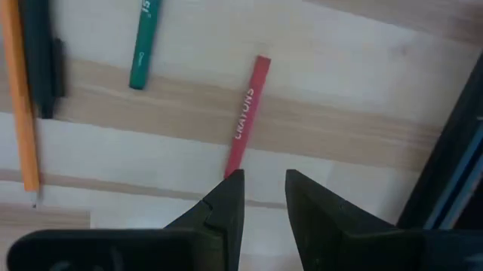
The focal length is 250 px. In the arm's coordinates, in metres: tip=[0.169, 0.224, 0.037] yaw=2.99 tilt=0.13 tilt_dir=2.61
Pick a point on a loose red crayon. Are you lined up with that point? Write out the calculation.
Loose red crayon: pixel (245, 113)
Where the gripper would land: (249, 135)
Gap right in the picture ≈ -0.002 m
Gap up in the picture ≈ 0.015 m
Picture right, in the arm's axes = (cos(yaw), sin(yaw)) = (cos(2.99), sin(2.99)) = (-0.989, 0.151)
Picture up, in the arm's axes = (-sin(yaw), cos(yaw)) = (-0.151, -0.989)
Move = gap right × picture right + gap up × picture up = -0.002 × (-0.989, 0.151) + 0.015 × (-0.151, -0.989) = (0.000, -0.015) m
New position = tip + move = (0.169, 0.224) + (0.000, -0.015) = (0.169, 0.209) m
Distance to move = √(0.000² + (-0.015)²) = 0.015 m
Lined up (within 0.02 m)? 0.015 < 0.02, so yes
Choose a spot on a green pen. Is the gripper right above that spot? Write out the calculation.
Green pen: pixel (143, 45)
Where the gripper would land: (249, 135)
Gap right in the picture ≈ -0.056 m
Gap up in the picture ≈ 0.054 m
Picture right, in the arm's axes = (cos(yaw), sin(yaw)) = (cos(2.99), sin(2.99)) = (-0.989, 0.151)
Picture up, in the arm's axes = (-sin(yaw), cos(yaw)) = (-0.151, -0.989)
Move = gap right × picture right + gap up × picture up = -0.056 × (-0.989, 0.151) + 0.054 × (-0.151, -0.989) = (0.047, -0.062) m
New position = tip + move = (0.169, 0.224) + (0.047, -0.062) = (0.216, 0.162) m
Distance to move = √(0.047² + (-0.062)²) = 0.078 m
Lined up (within 0.02 m)? 0.078 ≥ 0.02, so no
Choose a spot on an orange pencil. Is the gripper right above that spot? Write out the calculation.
Orange pencil: pixel (18, 98)
Where the gripper would land: (249, 135)
Gap right in the picture ≈ -0.123 m
Gap up in the picture ≈ 0.028 m
Picture right, in the arm's axes = (cos(yaw), sin(yaw)) = (cos(2.99), sin(2.99)) = (-0.989, 0.151)
Picture up, in the arm's axes = (-sin(yaw), cos(yaw)) = (-0.151, -0.989)
Move = gap right × picture right + gap up × picture up = -0.123 × (-0.989, 0.151) + 0.028 × (-0.151, -0.989) = (0.117, -0.046) m
New position = tip + move = (0.169, 0.224) + (0.117, -0.046) = (0.286, 0.178) m
Distance to move = √(0.117² + (-0.046)²) = 0.126 m
Lined up (within 0.02 m)? 0.126 ≥ 0.02, so no
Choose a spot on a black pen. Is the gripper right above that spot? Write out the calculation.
Black pen: pixel (41, 61)
Where the gripper would land: (249, 135)
Gap right in the picture ≈ -0.105 m
Gap up in the picture ≈ 0.047 m
Picture right, in the arm's axes = (cos(yaw), sin(yaw)) = (cos(2.99), sin(2.99)) = (-0.989, 0.151)
Picture up, in the arm's axes = (-sin(yaw), cos(yaw)) = (-0.151, -0.989)
Move = gap right × picture right + gap up × picture up = -0.105 × (-0.989, 0.151) + 0.047 × (-0.151, -0.989) = (0.097, -0.062) m
New position = tip + move = (0.169, 0.224) + (0.097, -0.062) = (0.266, 0.162) m
Distance to move = √(0.097² + (-0.062)²) = 0.115 m
Lined up (within 0.02 m)? 0.115 ≥ 0.02, so no
